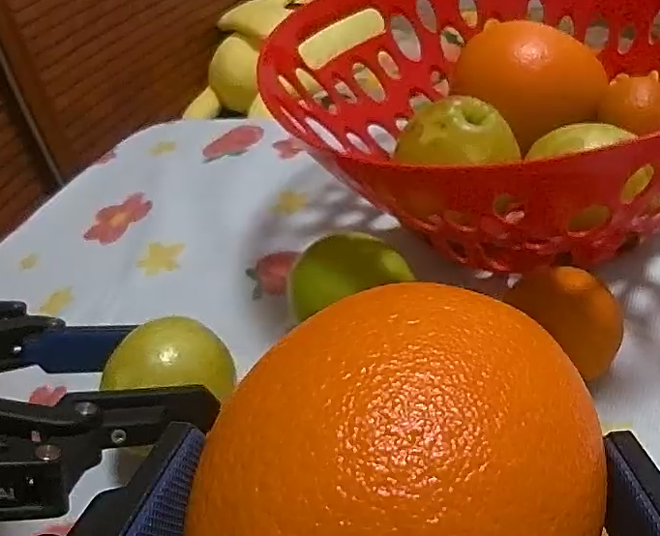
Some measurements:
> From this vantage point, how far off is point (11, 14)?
71.1 cm or so.
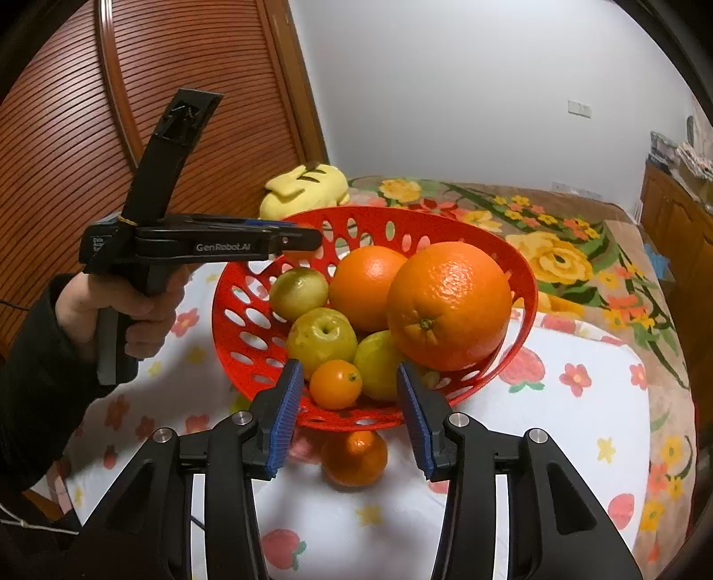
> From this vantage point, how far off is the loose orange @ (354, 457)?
15.1 cm or so.
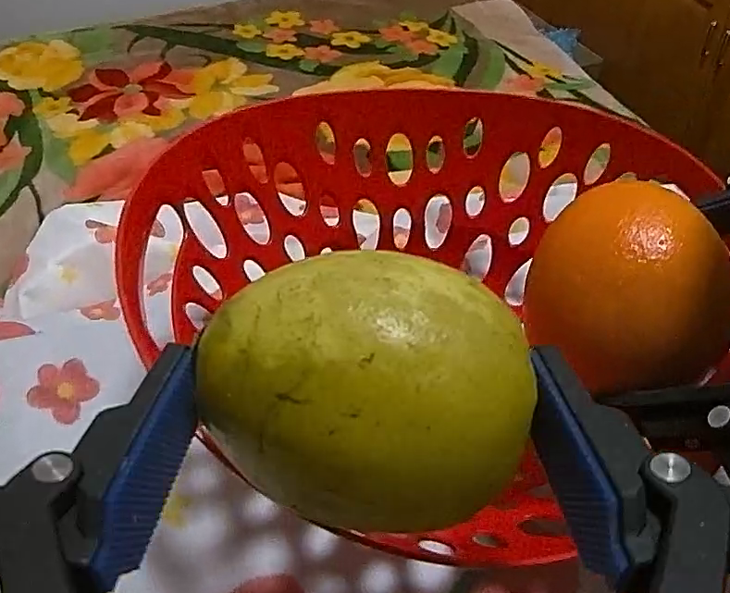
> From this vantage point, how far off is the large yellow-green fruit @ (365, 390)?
9.1 cm or so.
